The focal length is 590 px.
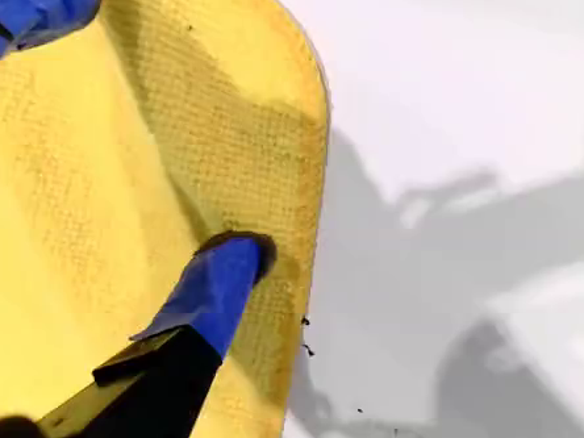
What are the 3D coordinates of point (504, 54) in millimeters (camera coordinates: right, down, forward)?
(40, -31, 110)

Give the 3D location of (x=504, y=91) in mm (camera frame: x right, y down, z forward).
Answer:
(40, -24, 112)

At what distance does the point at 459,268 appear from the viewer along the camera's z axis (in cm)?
12.8

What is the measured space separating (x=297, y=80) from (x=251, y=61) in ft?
0.036

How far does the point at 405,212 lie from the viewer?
0.129 m

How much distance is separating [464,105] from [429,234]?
0.095 ft

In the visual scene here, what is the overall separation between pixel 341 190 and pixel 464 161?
28 millimetres

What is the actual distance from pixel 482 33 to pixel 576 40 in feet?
0.054

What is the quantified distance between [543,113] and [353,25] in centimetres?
4.2

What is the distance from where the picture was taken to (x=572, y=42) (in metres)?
0.104

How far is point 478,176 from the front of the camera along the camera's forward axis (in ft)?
0.391

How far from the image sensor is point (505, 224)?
120 millimetres

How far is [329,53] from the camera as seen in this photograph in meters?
0.125

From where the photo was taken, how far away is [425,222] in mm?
128

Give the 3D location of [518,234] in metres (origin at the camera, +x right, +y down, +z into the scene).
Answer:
(0.046, 0.003, 0.120)

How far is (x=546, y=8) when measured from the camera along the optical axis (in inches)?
4.10

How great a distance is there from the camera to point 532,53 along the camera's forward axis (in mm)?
108
